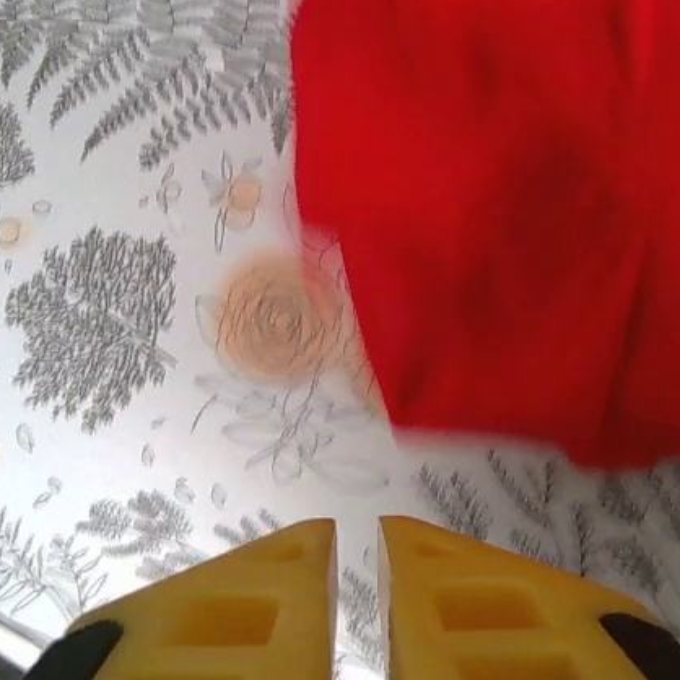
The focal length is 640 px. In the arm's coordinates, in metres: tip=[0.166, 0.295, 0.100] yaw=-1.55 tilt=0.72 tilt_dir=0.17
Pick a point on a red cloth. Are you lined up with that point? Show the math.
Red cloth: at (581, 127)
Going straight down, the gripper lands at: (395, 515)
Gap right in the image ≈ 0.060 m
Gap up in the image ≈ 0.109 m
Image right, in the arm's axes = (cos(yaw), sin(yaw)) = (cos(-1.55), sin(-1.55)) = (0.021, -1.000)
Image up, in the arm's axes = (-sin(yaw), cos(yaw)) = (1.000, 0.021)
Move = gap right × image right + gap up × image up = 0.060 × (0.021, -1.000) + 0.109 × (1.000, 0.021) = (0.110, -0.058) m
New position = tip + move = (0.166, 0.295) + (0.110, -0.058) = (0.276, 0.237) m
Length of the move = √(0.110² + (-0.058)²) = 0.124 m
Lined up (within 0.02 m)? 0.124 ≥ 0.02, so no
